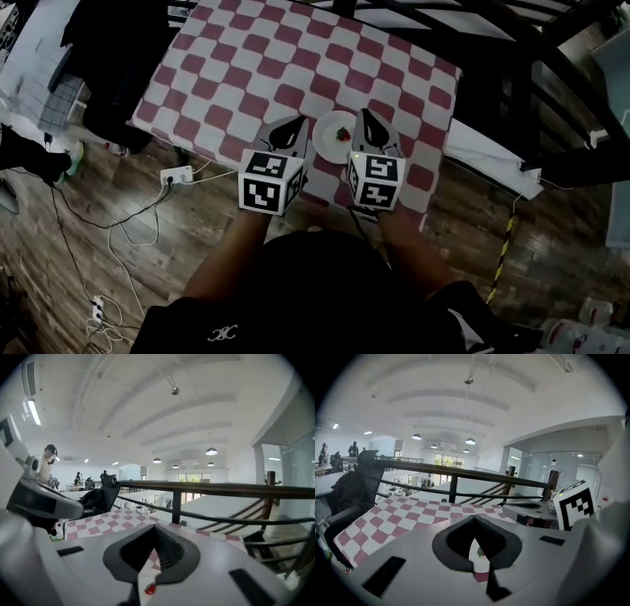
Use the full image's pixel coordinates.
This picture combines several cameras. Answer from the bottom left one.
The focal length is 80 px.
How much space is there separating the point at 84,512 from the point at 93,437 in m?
4.244

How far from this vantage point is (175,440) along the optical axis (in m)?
3.893

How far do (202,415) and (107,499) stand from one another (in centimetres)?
380.3

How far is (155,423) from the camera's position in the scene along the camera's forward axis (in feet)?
9.481

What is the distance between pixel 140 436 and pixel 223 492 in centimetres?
410.8

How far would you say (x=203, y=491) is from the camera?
46.0 cm

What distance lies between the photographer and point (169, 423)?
2.867 metres

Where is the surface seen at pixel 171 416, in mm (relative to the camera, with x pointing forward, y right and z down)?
(2549, 514, -2357)

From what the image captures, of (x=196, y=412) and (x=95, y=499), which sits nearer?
(x=95, y=499)

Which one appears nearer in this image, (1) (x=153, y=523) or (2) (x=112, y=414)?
(1) (x=153, y=523)

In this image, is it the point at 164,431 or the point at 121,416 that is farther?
the point at 164,431

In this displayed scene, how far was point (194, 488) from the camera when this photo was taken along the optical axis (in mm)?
489

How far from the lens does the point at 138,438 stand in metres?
3.758

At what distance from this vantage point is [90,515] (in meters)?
0.540

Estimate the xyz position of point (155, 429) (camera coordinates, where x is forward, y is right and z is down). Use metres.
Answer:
(3.196, -0.071, -2.236)

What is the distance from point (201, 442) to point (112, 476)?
4514 mm

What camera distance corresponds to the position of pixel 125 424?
274.5 cm
